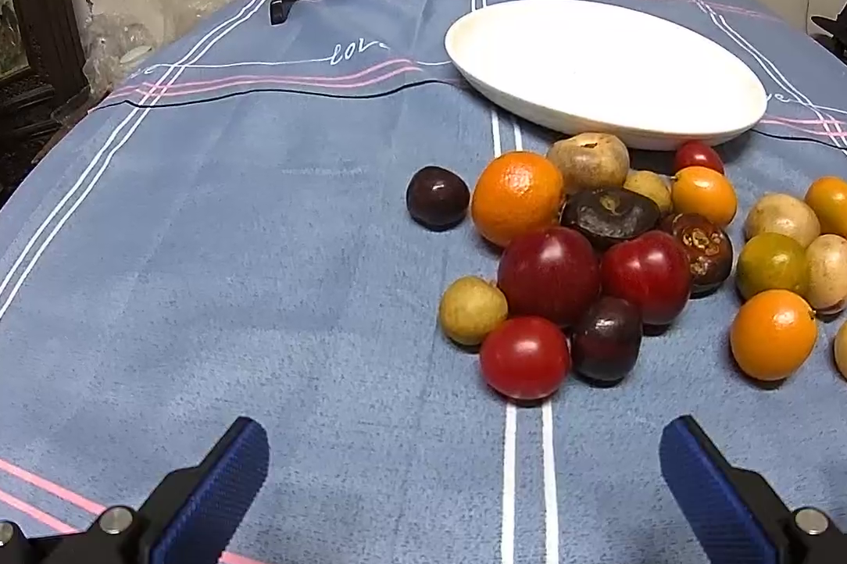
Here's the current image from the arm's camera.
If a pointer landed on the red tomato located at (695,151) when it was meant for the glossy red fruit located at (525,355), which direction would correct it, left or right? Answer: left
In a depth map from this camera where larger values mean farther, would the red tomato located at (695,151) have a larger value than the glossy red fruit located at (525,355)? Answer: yes
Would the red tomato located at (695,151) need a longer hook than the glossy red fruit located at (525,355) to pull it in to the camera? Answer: yes
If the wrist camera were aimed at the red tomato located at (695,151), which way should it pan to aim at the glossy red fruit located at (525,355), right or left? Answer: left
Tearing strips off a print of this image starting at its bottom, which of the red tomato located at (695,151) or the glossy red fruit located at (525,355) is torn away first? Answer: the glossy red fruit
